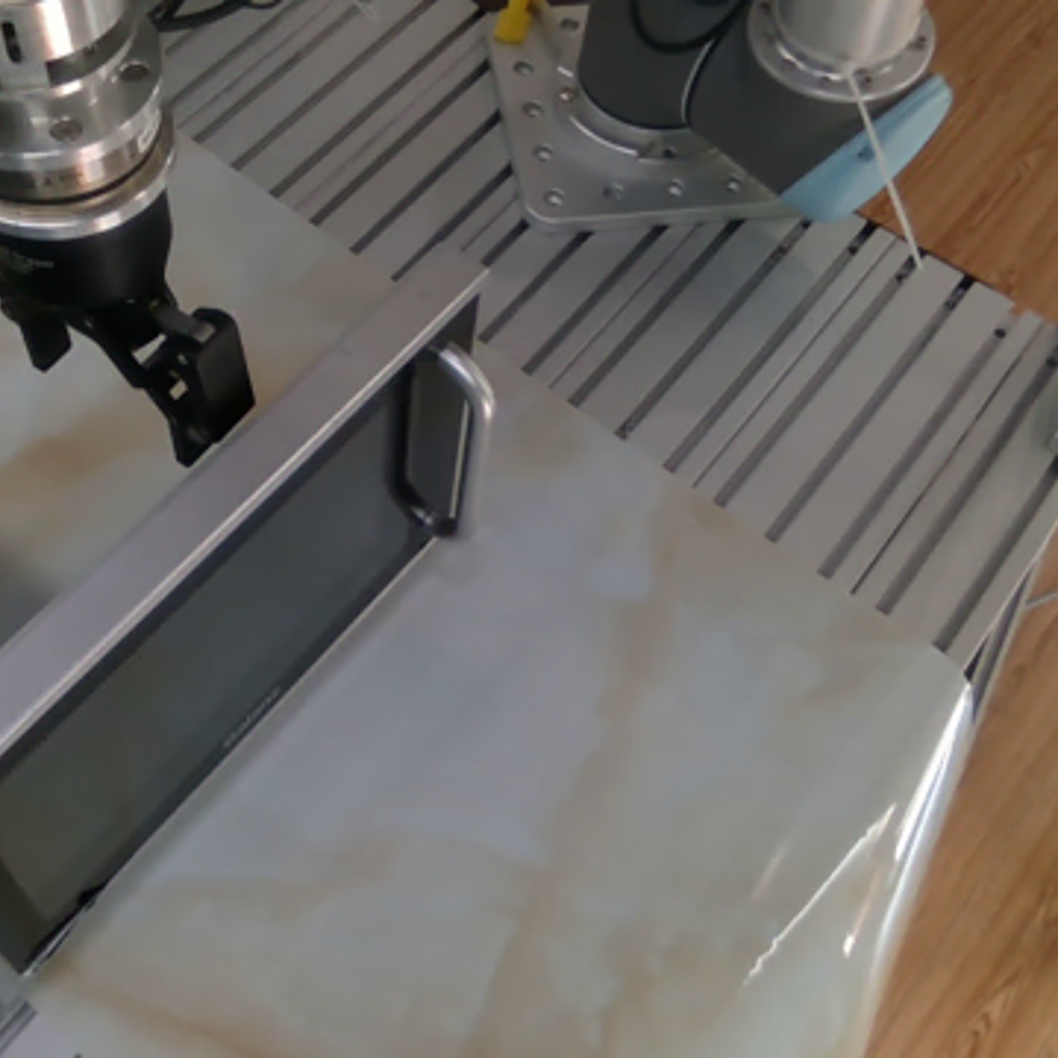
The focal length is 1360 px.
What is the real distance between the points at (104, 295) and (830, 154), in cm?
53.4
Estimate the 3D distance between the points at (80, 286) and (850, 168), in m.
0.547
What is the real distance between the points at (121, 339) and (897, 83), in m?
0.531
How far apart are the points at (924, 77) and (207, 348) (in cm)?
54.5
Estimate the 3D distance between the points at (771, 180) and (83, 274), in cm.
55.9
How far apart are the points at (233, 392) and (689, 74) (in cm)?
49.2
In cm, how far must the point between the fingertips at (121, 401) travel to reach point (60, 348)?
4.3
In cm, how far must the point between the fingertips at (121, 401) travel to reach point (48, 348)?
4.4
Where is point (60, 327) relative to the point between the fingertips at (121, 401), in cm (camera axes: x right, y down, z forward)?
-3.0, -3.6, 0.2
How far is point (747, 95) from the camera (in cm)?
88.0
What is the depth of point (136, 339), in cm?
56.5
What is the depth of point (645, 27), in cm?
92.3
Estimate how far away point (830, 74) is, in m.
0.824
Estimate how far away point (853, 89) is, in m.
0.825
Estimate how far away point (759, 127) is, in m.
0.884
